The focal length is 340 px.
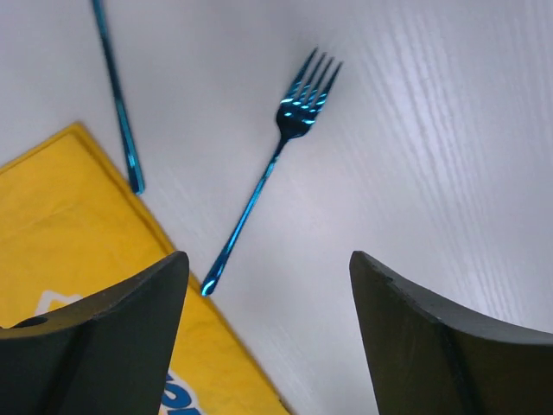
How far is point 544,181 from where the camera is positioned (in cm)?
21.6

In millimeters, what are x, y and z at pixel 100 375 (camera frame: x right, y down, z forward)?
(-39, 36, 73)

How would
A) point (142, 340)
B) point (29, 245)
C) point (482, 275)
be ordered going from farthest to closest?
1. point (29, 245)
2. point (482, 275)
3. point (142, 340)

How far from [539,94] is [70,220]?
13.45 inches

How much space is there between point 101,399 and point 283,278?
20.9 centimetres

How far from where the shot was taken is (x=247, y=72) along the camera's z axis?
209mm

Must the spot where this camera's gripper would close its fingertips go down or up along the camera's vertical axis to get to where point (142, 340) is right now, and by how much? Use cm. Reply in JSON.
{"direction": "down", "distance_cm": 1.7}

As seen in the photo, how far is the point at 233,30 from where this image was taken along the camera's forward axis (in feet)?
0.652

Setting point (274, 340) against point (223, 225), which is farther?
point (274, 340)

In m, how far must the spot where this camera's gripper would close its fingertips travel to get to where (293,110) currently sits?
0.108

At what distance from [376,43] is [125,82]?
159 mm

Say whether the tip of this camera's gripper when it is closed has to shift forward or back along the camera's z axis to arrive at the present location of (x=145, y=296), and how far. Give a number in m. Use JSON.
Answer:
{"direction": "back", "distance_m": 0.050}

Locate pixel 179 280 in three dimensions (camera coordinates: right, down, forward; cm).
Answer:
(-3.8, 2.8, 13.4)

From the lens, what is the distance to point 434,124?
0.685ft

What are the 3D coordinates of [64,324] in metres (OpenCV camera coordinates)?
(-0.045, 0.024, 0.071)

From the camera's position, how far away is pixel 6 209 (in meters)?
0.281

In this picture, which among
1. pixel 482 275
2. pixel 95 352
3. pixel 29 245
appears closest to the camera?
pixel 95 352

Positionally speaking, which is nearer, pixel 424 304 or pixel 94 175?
pixel 424 304

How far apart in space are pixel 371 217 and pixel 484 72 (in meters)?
0.111

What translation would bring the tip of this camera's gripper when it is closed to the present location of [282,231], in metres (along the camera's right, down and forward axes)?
(0.009, -0.004, 0.108)

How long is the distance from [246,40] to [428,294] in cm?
17.4

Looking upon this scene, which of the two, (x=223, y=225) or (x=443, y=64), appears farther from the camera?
(x=223, y=225)

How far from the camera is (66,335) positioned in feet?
0.203

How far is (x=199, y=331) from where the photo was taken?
0.318m

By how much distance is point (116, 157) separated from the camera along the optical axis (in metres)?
0.246

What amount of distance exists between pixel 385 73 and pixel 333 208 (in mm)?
95

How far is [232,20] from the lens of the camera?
0.645 feet
